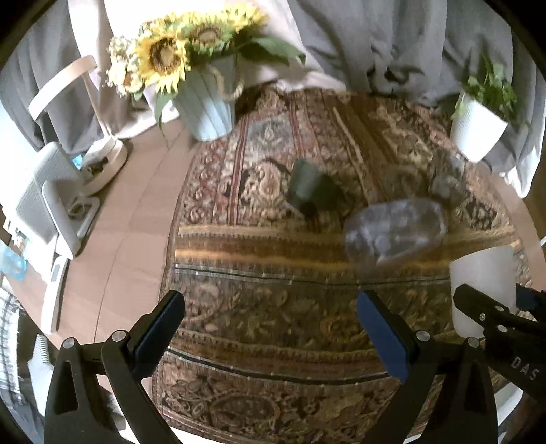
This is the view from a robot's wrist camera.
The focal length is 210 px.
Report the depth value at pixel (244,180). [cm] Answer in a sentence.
Pixel (244,180) lies at roughly 30.5cm from the camera.

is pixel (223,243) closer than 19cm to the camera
no

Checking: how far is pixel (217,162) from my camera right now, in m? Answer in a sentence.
The camera sees pixel (217,162) at a depth of 0.335m.

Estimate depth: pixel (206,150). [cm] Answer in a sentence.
Pixel (206,150) appears at a camera distance of 35.7cm.

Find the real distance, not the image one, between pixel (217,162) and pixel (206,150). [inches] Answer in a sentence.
In the real scene, pixel (217,162) and pixel (206,150) are separated by 1.9in, point to point.

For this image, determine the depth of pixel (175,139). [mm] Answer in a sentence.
Pixel (175,139) is at a depth of 401mm.

